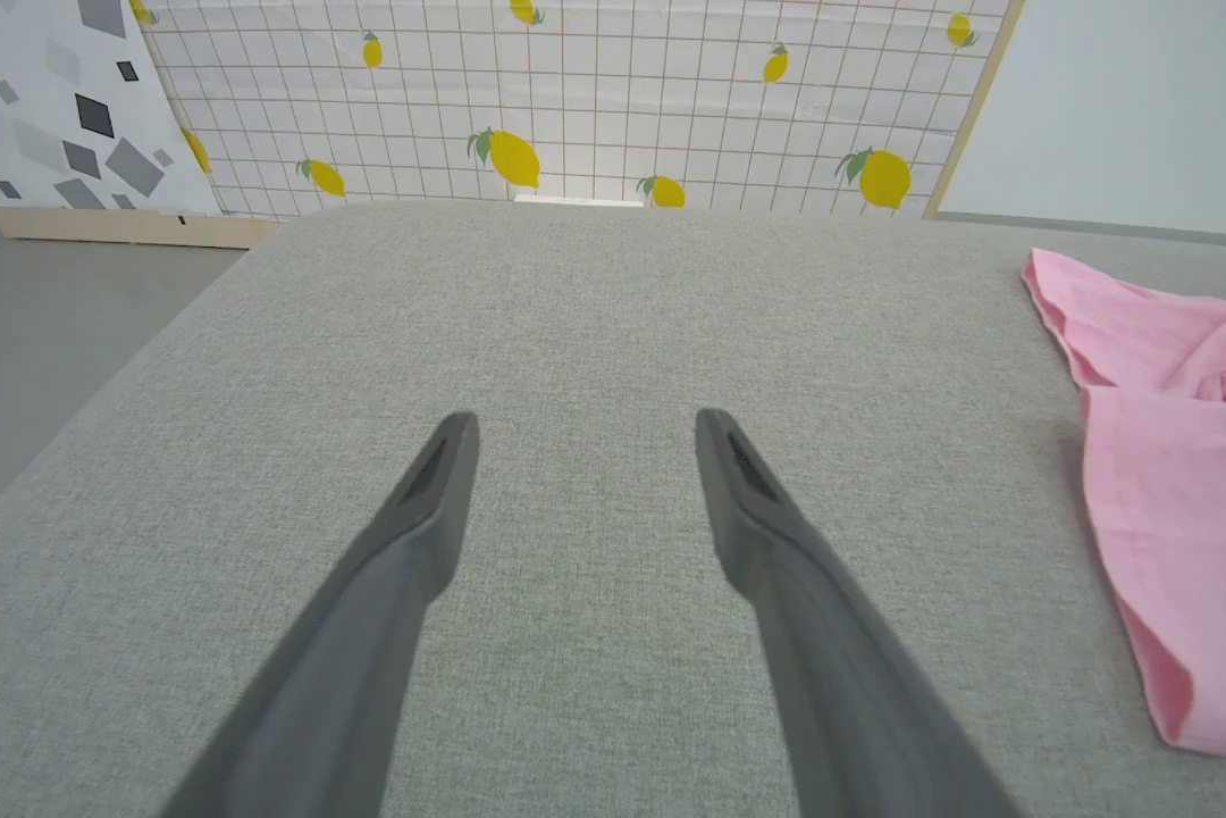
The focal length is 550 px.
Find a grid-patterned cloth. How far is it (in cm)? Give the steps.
Position in the image: (624, 83)
Edge pixels: (175, 109), (966, 109)
Size in pixels = 966 - 175 = 791 px
Actual size ≈ 123.6 cm
Distance from the camera = focal length × actual size / size in pixels = 550 × 123.6 / 791 = 85.9 cm
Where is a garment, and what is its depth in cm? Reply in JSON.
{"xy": [1180, 359], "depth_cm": 27.4}
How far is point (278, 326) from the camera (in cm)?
32.2
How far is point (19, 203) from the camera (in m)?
1.084
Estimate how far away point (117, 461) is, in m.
0.254
